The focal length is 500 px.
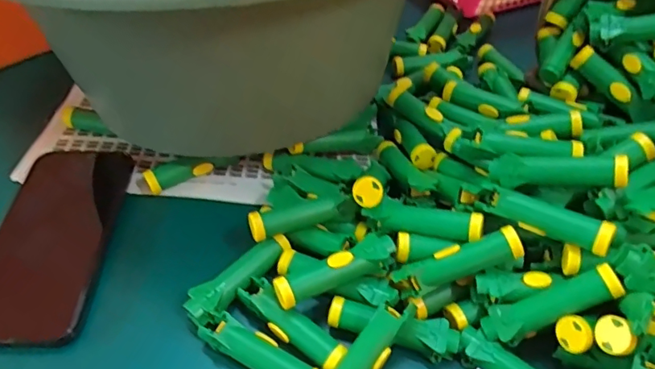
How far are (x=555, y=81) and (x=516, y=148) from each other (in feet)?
0.34

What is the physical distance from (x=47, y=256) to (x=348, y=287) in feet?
1.07

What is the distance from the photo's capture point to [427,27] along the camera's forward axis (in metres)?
0.55

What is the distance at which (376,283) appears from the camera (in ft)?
1.09

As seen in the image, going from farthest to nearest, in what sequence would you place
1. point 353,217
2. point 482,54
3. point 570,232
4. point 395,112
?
point 482,54 > point 395,112 > point 353,217 > point 570,232

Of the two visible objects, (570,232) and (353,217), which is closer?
(570,232)

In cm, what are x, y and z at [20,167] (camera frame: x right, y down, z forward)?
(-25.6, -1.4, 41.8)

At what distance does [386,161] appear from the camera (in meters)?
0.41

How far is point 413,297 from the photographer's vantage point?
1.049 ft

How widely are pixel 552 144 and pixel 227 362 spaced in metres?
0.26

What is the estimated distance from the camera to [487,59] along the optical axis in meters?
0.52

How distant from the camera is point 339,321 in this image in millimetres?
317

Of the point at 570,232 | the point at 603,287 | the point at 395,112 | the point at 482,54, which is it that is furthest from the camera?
the point at 482,54

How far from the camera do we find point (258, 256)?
34.4 cm

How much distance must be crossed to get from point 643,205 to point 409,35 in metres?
0.31

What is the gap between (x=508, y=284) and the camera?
310 mm

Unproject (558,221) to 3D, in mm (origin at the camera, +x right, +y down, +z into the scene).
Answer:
(149, 24, 324)

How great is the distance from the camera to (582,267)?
0.30 meters

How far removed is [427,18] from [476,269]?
1.129 feet

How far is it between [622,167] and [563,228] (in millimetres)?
50

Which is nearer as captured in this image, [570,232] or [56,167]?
[570,232]

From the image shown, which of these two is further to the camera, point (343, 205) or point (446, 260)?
point (343, 205)

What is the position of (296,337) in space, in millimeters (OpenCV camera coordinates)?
(-19, 96, 315)
